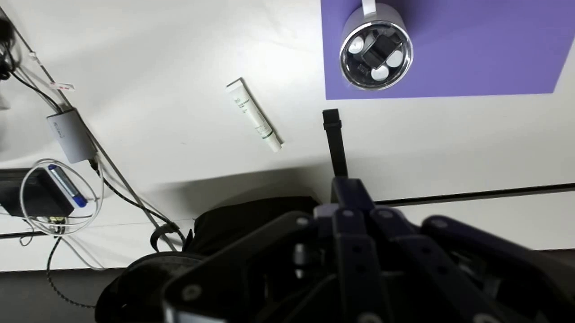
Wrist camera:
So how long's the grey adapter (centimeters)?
10

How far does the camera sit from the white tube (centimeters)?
57

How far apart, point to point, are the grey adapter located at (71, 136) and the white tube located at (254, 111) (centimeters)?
38

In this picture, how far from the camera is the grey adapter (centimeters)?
65

